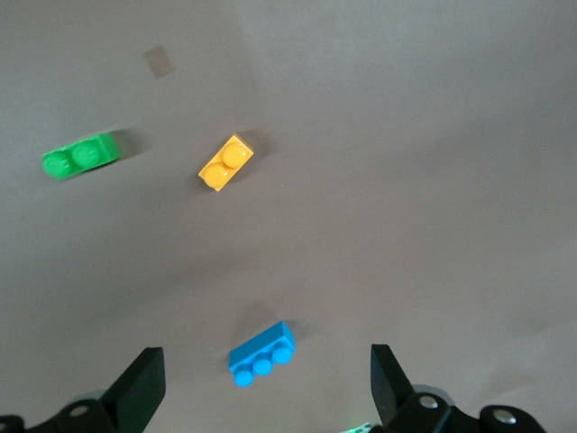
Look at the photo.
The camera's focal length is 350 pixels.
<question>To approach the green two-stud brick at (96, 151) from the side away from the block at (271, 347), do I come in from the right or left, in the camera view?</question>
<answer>left</answer>
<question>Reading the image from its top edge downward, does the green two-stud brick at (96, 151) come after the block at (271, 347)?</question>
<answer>no</answer>
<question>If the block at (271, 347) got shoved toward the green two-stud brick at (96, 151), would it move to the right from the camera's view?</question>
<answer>no</answer>
